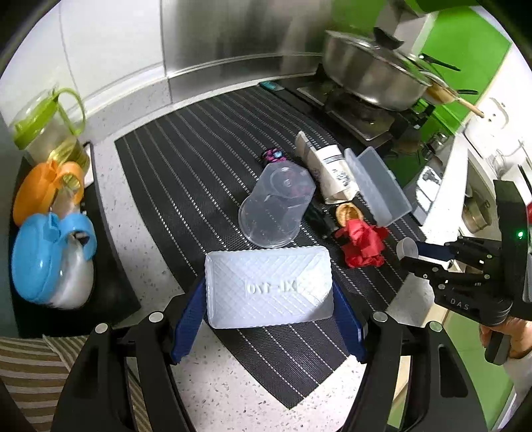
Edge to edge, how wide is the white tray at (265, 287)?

I'd put it at 1.5in.

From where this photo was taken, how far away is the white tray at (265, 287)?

3.9in or so.

